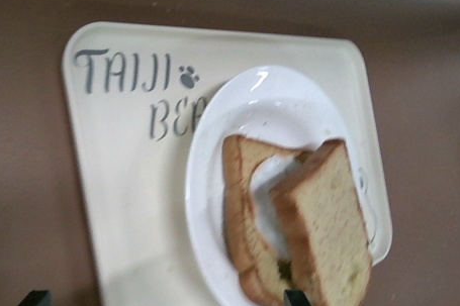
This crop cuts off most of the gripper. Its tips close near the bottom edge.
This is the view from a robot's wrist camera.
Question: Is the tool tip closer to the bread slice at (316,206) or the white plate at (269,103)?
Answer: bread slice

